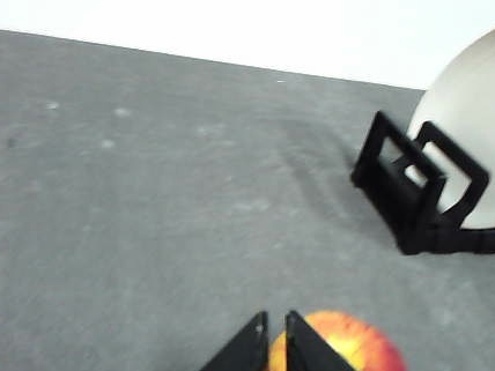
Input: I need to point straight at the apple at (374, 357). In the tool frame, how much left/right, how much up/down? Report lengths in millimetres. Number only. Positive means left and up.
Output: [-46, -78]
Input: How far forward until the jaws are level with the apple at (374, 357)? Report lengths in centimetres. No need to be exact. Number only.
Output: 11
